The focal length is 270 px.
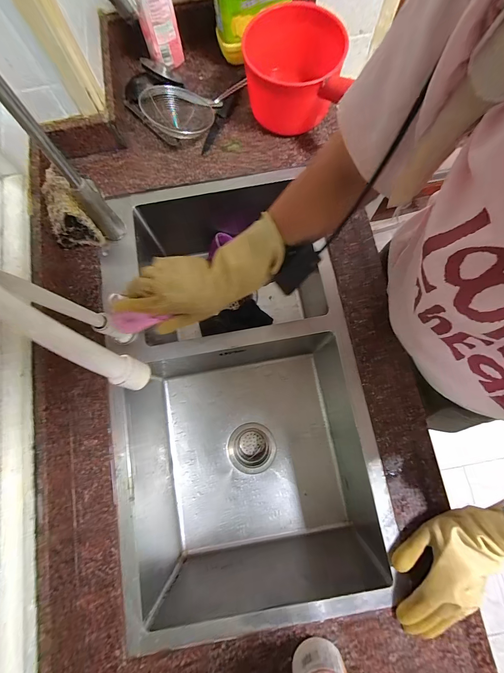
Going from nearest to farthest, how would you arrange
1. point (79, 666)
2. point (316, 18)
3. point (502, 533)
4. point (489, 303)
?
point (489, 303)
point (502, 533)
point (79, 666)
point (316, 18)

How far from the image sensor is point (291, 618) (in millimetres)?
371

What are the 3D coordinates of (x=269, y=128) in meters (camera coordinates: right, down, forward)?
(0.035, -0.400, 0.547)

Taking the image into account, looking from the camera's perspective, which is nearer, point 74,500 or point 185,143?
point 74,500

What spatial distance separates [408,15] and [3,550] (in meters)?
0.63

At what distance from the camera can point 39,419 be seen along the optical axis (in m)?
0.39

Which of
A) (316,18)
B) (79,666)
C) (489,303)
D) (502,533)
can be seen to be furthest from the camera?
(316,18)

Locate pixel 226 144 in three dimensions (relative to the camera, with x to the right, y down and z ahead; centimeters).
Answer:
(-4.8, -38.1, 56.5)

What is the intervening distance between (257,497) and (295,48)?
2.974ft

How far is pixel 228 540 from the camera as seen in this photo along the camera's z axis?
0.56 meters

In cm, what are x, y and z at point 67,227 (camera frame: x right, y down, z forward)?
(-30.5, -17.8, 46.6)

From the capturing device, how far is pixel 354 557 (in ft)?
1.51

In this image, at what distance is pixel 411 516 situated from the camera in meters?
0.39

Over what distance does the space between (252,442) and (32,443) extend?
17.22 inches

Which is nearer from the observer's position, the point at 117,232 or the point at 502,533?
the point at 502,533

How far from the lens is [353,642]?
1.173 feet

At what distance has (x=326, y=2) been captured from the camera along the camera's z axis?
0.62m

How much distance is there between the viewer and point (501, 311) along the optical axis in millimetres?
184

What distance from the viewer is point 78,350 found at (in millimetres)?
194

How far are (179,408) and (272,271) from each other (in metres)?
0.41

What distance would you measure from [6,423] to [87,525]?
195 mm

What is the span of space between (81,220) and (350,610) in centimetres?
73.0

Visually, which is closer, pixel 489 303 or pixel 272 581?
pixel 489 303
